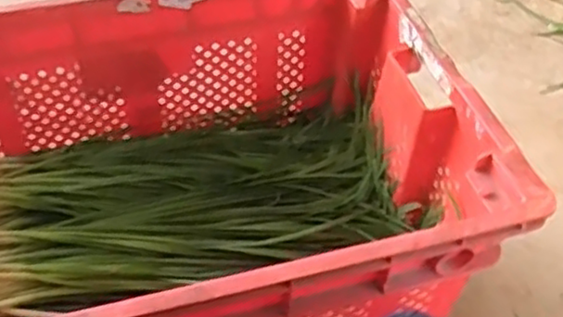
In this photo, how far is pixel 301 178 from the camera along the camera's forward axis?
847 millimetres

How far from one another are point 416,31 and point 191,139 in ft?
1.01

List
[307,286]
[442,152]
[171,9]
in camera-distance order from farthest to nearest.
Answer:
1. [171,9]
2. [442,152]
3. [307,286]

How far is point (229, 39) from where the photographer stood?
857 mm

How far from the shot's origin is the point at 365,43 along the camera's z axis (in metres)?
0.86

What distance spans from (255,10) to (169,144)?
197 millimetres

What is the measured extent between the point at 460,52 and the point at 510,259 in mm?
417

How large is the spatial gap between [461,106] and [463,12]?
656 mm

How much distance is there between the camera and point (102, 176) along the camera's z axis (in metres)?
0.82

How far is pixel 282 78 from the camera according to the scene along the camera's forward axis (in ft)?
3.04

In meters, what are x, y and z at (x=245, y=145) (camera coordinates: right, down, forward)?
(-0.046, -0.017, 0.884)

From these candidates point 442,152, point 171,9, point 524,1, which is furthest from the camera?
point 524,1

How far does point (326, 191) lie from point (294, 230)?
2.93 inches

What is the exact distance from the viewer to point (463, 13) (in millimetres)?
1289

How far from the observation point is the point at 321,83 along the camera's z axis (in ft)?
3.07

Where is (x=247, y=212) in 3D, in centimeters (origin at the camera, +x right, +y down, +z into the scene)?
(-4.0, 6.3, 80.8)

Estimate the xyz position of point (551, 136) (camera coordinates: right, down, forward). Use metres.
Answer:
(0.414, -0.034, 1.077)

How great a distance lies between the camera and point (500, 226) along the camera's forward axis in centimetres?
58.0

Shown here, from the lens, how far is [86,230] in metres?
0.77

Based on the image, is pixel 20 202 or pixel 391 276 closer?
pixel 391 276

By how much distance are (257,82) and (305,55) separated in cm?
7.3

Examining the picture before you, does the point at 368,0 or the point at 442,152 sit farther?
the point at 368,0

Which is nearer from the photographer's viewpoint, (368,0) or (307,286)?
(307,286)
